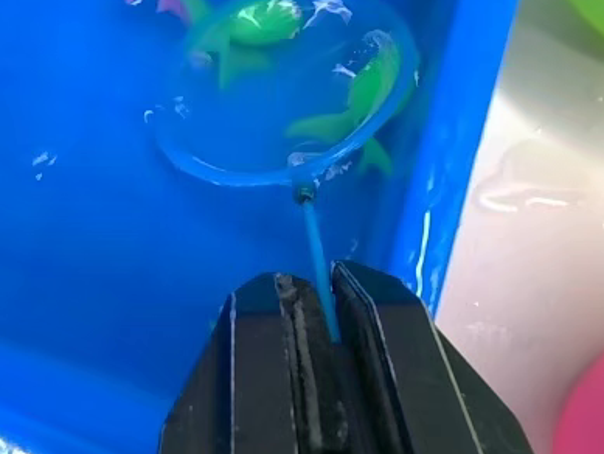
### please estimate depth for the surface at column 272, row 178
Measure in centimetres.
15.3

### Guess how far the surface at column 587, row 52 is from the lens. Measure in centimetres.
19.5

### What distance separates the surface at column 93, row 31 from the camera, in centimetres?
18.8

